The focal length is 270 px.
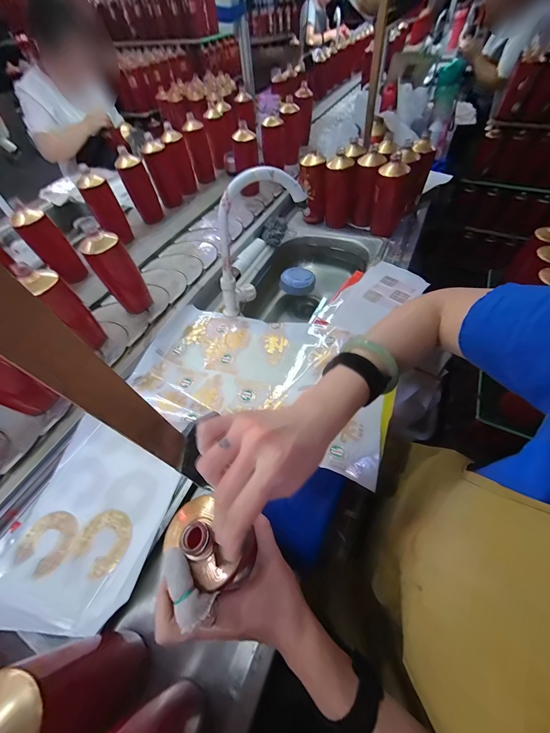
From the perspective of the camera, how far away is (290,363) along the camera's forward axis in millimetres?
567

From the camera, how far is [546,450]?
19.4cm

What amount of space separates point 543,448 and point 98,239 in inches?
28.96

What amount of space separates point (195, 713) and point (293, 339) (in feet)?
1.821

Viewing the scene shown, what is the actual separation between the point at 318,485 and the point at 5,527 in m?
0.495

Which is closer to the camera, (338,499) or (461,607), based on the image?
(461,607)

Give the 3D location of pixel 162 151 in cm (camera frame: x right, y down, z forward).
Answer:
(-37.0, -70.9, 88.0)

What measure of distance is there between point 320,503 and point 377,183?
80.3 cm

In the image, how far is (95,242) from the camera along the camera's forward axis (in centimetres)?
54.3

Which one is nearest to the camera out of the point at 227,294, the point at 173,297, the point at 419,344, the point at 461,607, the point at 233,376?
the point at 461,607

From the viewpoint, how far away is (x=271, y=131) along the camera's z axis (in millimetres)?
966

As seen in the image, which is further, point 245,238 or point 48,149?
point 48,149

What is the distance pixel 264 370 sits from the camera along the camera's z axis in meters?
0.565

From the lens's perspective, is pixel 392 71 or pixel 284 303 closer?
pixel 284 303

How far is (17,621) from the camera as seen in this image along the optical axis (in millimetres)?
343

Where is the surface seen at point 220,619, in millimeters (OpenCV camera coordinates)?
(-46, 217, 229)

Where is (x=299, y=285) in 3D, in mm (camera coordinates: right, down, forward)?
(73, -238, 782)

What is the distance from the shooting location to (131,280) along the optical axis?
0.616 m

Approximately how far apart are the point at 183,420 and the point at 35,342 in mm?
319

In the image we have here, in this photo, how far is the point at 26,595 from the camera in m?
0.362

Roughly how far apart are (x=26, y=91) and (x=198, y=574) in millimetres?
1860

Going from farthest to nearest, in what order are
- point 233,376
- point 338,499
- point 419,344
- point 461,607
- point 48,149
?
point 48,149 > point 233,376 > point 338,499 > point 419,344 > point 461,607

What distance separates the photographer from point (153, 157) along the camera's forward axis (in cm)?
89.8
